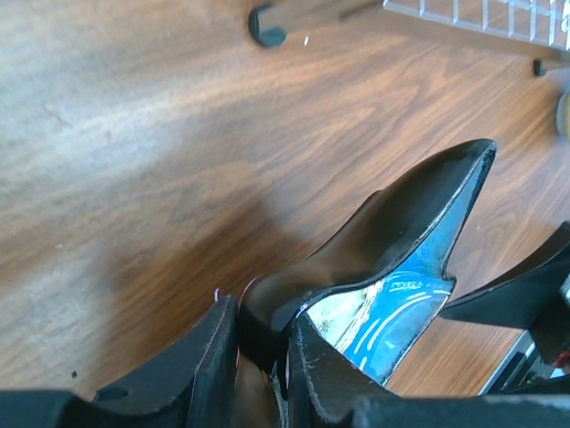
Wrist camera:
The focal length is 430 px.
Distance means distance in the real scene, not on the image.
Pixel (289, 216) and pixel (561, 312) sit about 22cm from each other.
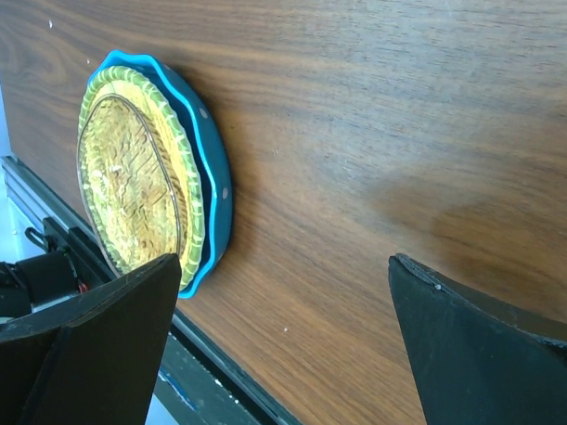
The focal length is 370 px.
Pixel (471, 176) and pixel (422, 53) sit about 6cm from each other.
